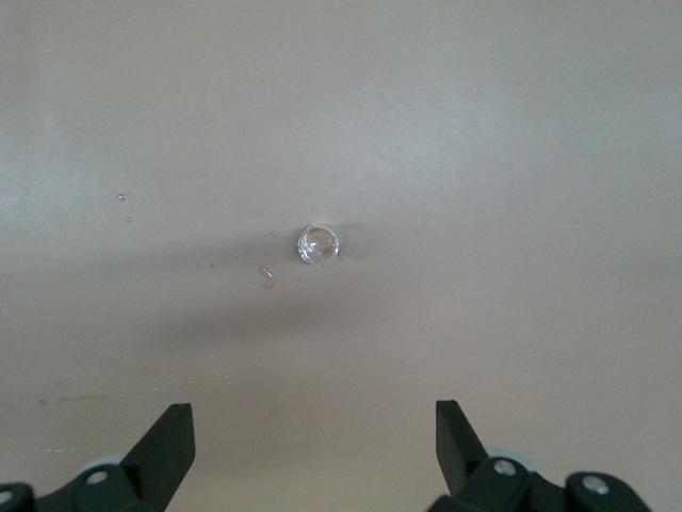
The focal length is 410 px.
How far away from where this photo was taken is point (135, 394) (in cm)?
61.2

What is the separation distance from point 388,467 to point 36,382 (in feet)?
1.792

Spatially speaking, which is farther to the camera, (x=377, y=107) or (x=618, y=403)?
(x=618, y=403)

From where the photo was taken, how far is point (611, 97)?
549 millimetres

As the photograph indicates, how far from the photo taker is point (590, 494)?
0.306 ft

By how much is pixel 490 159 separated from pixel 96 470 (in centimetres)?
55.7

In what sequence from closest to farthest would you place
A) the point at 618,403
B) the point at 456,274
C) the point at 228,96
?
1. the point at 228,96
2. the point at 456,274
3. the point at 618,403

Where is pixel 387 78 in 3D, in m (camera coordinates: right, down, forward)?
(0.058, -0.236, 0.542)

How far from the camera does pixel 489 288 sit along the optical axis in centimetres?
59.3

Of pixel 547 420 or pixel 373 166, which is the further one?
pixel 547 420

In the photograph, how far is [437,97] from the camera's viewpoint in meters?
0.547

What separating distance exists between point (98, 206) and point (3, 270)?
170 millimetres

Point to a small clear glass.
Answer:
[318, 243]

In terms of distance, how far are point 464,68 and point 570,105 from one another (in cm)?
15.3

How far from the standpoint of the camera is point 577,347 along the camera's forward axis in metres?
0.611

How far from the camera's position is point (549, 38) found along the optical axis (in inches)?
21.10

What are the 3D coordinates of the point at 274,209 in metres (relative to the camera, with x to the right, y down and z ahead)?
(-0.095, -0.066, 0.569)

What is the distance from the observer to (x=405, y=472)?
0.641m
